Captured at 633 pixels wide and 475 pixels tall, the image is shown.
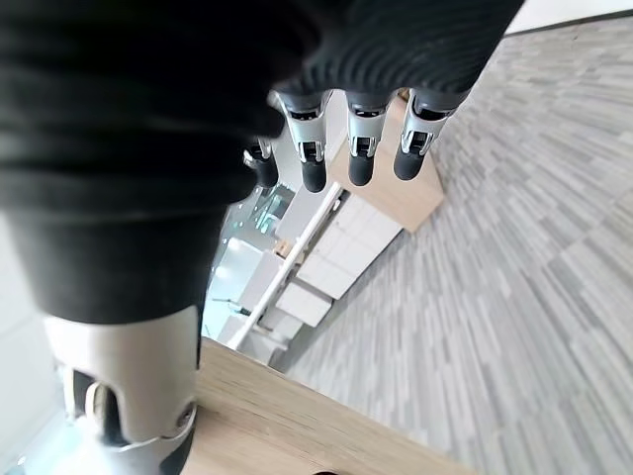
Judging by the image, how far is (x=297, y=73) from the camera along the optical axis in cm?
7.2

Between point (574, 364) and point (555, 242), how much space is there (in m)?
0.46

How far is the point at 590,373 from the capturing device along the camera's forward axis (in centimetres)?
76.0

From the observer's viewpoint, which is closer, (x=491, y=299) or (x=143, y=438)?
(x=143, y=438)

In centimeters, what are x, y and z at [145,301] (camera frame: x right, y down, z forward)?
(-3.8, 1.2, 7.6)

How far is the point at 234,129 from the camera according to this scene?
0.201ft

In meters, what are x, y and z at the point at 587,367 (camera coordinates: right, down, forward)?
(0.713, 0.290, 0.774)

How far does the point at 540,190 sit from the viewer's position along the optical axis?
1.30 m

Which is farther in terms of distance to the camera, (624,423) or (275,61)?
(624,423)

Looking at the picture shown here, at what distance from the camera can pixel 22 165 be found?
0.07 metres

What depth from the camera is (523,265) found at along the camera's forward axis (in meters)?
1.15

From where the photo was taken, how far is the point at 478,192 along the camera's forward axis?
1.76 m

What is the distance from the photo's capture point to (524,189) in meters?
1.40

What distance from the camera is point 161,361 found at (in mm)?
73

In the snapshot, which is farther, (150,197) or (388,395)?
(388,395)

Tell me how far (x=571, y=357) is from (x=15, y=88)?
1127 millimetres

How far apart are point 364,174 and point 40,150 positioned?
5.68 inches

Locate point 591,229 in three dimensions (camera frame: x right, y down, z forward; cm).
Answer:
(91.4, -7.1, 98.4)

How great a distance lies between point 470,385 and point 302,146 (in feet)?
3.89

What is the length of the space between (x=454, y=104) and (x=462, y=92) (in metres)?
0.02

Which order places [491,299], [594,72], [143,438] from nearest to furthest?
[143,438] → [491,299] → [594,72]

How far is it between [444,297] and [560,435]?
0.77 meters

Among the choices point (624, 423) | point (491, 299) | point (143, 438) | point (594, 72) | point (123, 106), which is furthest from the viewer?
point (594, 72)
